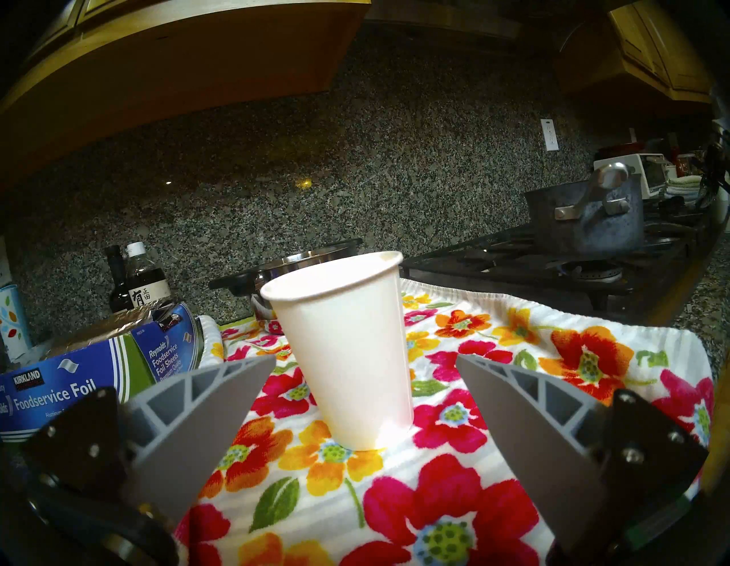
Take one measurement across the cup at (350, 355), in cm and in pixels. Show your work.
Physical span ≈ 12.5 cm
Edges: (329, 261), (371, 450)
Apparent span = sqrt((371 - 329)^2 + (450 - 261)^2) = 194 px
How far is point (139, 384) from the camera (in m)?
0.22
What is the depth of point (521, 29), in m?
0.70
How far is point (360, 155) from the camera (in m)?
0.65
